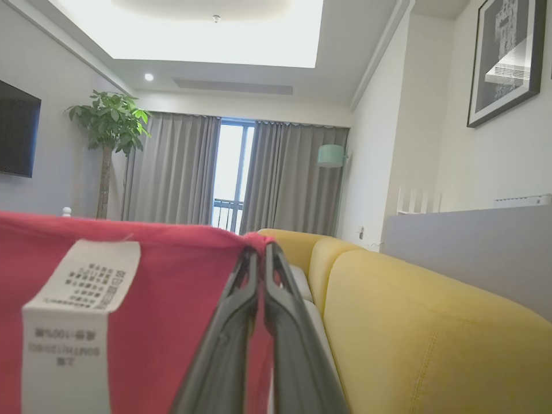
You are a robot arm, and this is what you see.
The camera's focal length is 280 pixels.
Operator: Seen from the camera, which is farther off, the point at (503, 260) or the yellow sofa located at (436, 322)?
1) the point at (503, 260)
2) the yellow sofa located at (436, 322)
Robot: 1
Operator: Seen from the camera, which is farther off, the point at (301, 171) or the point at (112, 107)?
1) the point at (112, 107)
2) the point at (301, 171)
Robot: 2
Operator: Seen from the camera, which is farther off, the point at (459, 171) or the point at (52, 102)?
1) the point at (459, 171)
2) the point at (52, 102)
Robot: 2
Operator: Seen from the camera, which is farther off, the point at (261, 187) or the point at (485, 116)?
1) the point at (261, 187)
2) the point at (485, 116)
Robot: 1
Operator: how far the yellow sofa located at (436, 322) from the point at (301, 171)
1) 6.21 meters
2) 11.56 meters
3) 3.34 meters
Robot: 3
Operator: If you stretched a string from the point at (52, 102) straight to the point at (261, 187), how long would it be?
1) 2.39 meters
2) 1.67 meters
Robot: 1
